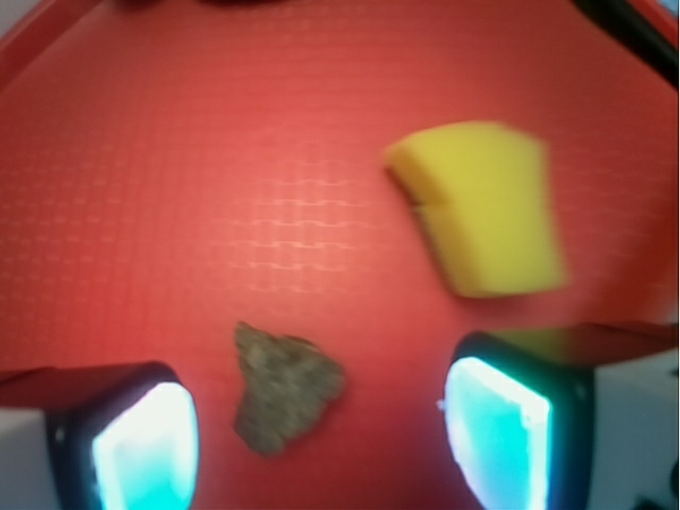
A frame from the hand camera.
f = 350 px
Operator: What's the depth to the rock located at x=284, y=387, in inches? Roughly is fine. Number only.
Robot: 4
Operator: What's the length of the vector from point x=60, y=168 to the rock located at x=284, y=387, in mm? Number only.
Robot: 143
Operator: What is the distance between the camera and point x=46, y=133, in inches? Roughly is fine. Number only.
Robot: 6
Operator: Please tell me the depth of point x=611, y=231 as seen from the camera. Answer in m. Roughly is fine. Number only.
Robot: 0.13
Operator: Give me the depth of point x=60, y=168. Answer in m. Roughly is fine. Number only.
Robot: 0.15
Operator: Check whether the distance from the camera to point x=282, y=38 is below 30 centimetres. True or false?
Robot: true
